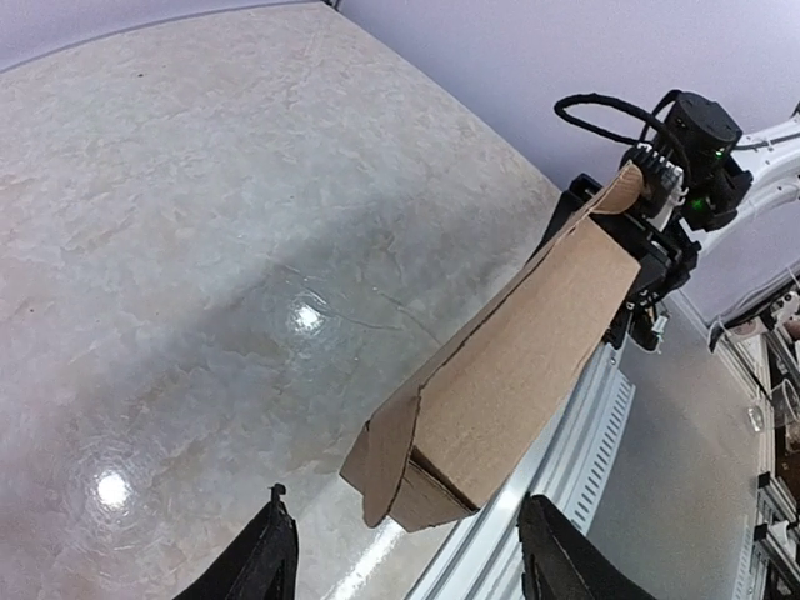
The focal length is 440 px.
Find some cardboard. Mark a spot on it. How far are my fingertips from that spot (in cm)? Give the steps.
Where the fingertips would meet: at (406, 519), depth ≈ 9.4 cm
Cardboard: at (451, 434), depth ≈ 14.7 cm
Forward = object depth − fingertip depth = 14.7 − 9.4 = 5.3 cm
Right of the fingertips ≈ 1.6 cm
Down from the fingertips ≈ -0.5 cm
Straight-line distance = √(forward² + right² + down²) = √(5.3² + 1.6² + (-0.5)²) = 5.6 cm
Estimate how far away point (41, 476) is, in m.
0.208
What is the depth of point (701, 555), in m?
0.416
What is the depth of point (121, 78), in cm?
41.0
